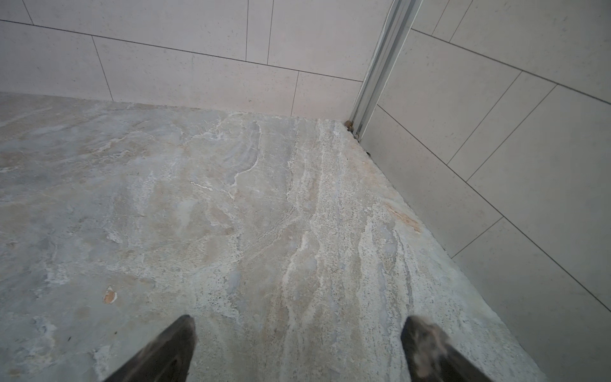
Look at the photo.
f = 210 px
- If I'm looking through this camera, how far away is point (390, 114)?
- 423 mm.
- How far is point (142, 290) from me, looking through this camera?
- 165 mm.
- What is the distance between the camera and point (219, 21)?
- 327 mm.
- What's the camera's distance to point (84, 327)?
- 142 mm.
